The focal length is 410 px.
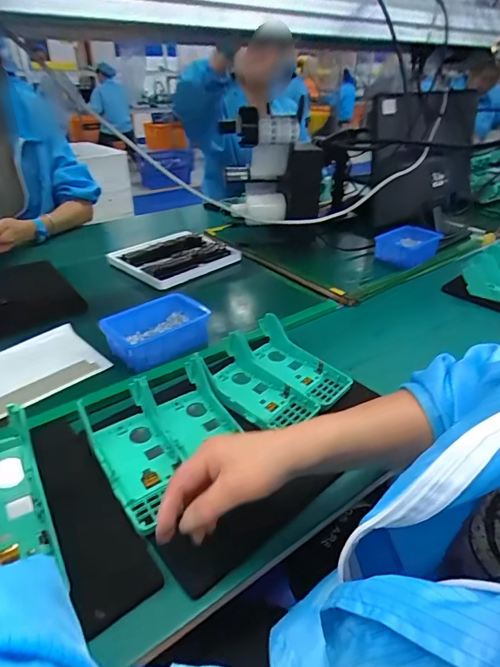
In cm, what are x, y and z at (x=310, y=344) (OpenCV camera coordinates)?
(10.7, 1.9, 72.4)

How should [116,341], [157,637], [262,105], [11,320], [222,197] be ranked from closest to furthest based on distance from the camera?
[157,637]
[116,341]
[11,320]
[222,197]
[262,105]

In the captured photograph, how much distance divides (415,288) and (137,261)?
0.588 m

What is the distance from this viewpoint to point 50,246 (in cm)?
98.7

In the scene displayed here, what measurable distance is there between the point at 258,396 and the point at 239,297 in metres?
0.355

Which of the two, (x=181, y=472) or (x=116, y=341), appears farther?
(x=116, y=341)

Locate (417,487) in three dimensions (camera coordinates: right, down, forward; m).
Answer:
(0.079, 0.073, 0.194)

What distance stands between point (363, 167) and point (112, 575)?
1111 millimetres

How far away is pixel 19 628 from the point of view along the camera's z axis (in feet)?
0.476

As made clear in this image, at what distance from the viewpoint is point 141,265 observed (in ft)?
2.851

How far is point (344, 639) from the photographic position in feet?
0.706

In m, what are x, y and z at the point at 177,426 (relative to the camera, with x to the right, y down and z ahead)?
(-0.088, 0.113, 0.500)

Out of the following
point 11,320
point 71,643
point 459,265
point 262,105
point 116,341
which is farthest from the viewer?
point 262,105

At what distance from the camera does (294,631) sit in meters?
0.364

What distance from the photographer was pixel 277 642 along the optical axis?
0.359 m

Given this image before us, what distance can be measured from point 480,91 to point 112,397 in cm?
114.6

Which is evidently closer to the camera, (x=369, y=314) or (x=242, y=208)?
(x=369, y=314)

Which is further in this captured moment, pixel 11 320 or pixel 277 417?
pixel 11 320

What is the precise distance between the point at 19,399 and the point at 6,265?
19.33 inches

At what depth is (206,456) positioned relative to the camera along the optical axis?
1.127 ft

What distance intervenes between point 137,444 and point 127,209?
210.7cm

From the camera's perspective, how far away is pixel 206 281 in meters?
0.863

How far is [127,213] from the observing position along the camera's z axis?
240.0 cm
